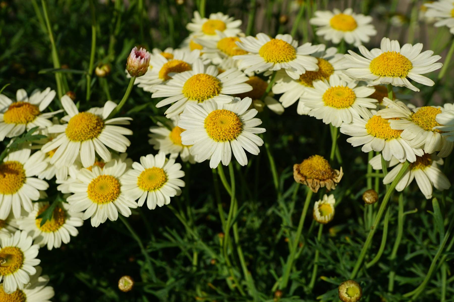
- Tell me the width of the pink-tinged flower bud at 138,62 in the real world. (in cm)
- 0.8 centimetres
- The yellow disc floret at 391,65 is how far from the camera (cm)?
- 19.2 centimetres
- What length does the daisy with curled petals at 200,87 have (cm)?
- 3.7 centimetres
- I need the length of the yellow disc floret at 391,65. (in cm)
- 1.6 centimetres
